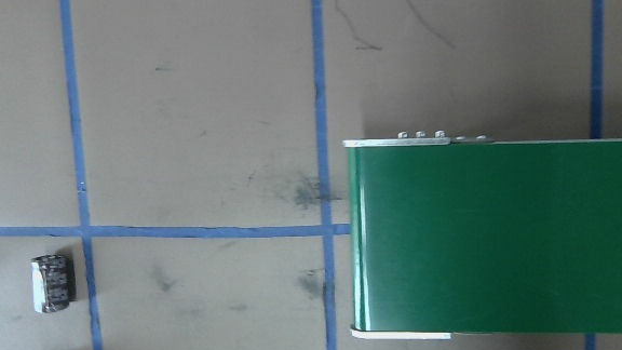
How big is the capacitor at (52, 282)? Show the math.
Physical size ≈ 5.6 cm
Endpoints: (51, 255), (55, 312)
Size in the image = √((55 − 51)² + (312 − 255)²) = 57 px
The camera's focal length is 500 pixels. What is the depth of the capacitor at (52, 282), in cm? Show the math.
Depth = focal length × physical size ÷ size in the image = 500 × 5.6 ÷ 57 = 49.1 cm
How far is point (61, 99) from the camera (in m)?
0.483
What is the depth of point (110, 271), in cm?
50.0
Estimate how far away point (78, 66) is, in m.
0.478
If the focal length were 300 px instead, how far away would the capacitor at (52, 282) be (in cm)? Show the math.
Depth = focal length × physical size ÷ size in the image = 300 × 5.6 ÷ 57 = 29.5 cm
